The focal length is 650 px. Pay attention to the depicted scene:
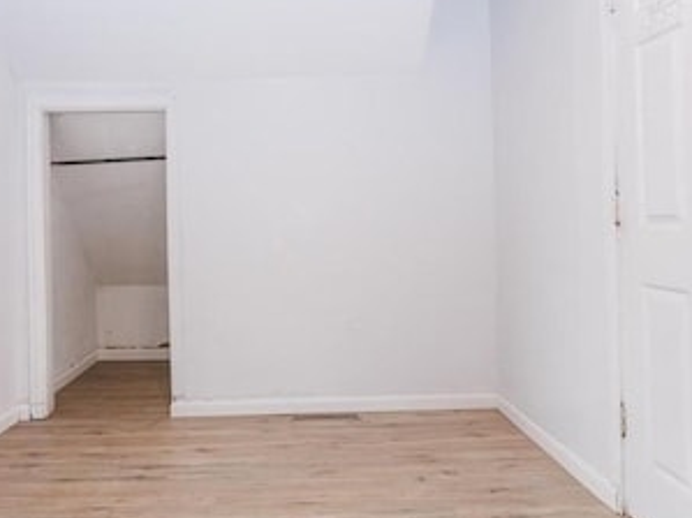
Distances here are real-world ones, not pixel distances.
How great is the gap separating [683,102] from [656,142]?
0.18 metres

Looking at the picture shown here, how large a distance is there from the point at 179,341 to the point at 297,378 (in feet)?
2.34

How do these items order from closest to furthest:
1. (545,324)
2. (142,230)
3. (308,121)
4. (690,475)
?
(690,475) → (545,324) → (308,121) → (142,230)

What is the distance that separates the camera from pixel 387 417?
3722 millimetres

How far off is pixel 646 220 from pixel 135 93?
2718 mm

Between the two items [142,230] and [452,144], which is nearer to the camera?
[452,144]

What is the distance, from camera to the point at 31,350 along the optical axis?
3.58 m

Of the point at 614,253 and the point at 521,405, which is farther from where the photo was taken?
the point at 521,405

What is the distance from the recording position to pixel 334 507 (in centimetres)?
252

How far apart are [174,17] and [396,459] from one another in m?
2.45

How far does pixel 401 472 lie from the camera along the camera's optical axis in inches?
113

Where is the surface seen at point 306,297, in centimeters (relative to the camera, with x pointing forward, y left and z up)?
(382, 24, -21)

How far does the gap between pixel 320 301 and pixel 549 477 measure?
5.03ft

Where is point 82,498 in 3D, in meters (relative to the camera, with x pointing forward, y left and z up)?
(2.56, 1.05, -0.94)

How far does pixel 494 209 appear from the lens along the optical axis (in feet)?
12.5

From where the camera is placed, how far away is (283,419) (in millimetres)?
3669

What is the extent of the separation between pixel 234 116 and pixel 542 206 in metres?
1.75

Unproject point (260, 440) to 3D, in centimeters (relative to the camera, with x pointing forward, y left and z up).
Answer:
(331, 44, -90)

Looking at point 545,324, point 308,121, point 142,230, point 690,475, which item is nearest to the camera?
point 690,475

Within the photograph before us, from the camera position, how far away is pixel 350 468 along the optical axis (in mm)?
2932

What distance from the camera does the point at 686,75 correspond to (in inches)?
78.6

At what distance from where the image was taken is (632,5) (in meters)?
2.24
